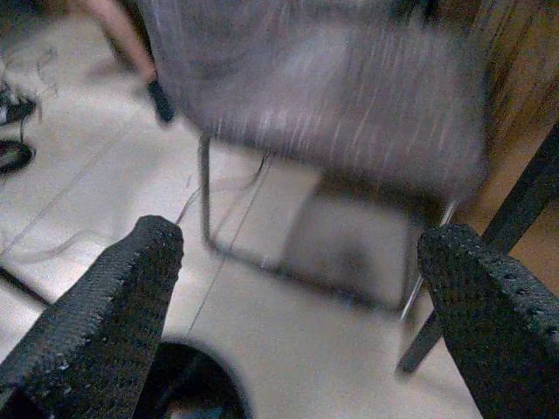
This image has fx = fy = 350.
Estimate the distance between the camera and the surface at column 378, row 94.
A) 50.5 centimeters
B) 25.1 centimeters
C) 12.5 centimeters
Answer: A) 50.5 centimeters
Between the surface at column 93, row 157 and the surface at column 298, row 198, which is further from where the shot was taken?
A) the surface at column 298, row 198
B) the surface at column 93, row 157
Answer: B) the surface at column 93, row 157
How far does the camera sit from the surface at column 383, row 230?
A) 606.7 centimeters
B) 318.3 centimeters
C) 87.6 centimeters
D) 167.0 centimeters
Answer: C) 87.6 centimeters
